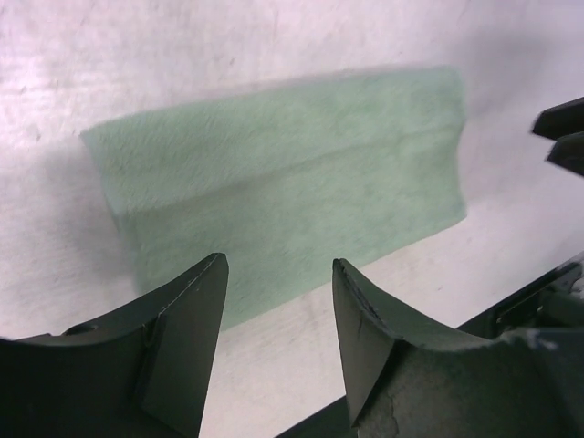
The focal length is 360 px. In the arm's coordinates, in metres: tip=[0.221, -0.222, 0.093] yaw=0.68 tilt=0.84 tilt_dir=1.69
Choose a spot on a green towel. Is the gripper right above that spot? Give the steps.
Green towel: pixel (293, 178)
Where the gripper would land: (215, 228)
Gap right in the picture: about 0.053 m
Gap up in the picture: about 0.028 m
Picture right, in the arm's axes = (cos(yaw), sin(yaw)) = (cos(0.68), sin(0.68)) = (0.778, 0.629)
Picture up, in the arm's axes = (-sin(yaw), cos(yaw)) = (-0.629, 0.778)
Move = gap right * picture right + gap up * picture up = 0.053 * (0.778, 0.629) + 0.028 * (-0.629, 0.778) = (0.024, 0.055) m
Target = tip + move = (0.221, -0.222) + (0.024, 0.055) = (0.245, -0.167) m
Length of the move = sqrt(0.024^2 + 0.055^2) = 0.060 m
Lined up (within 0.02 m)? 0.060 >= 0.02, so no
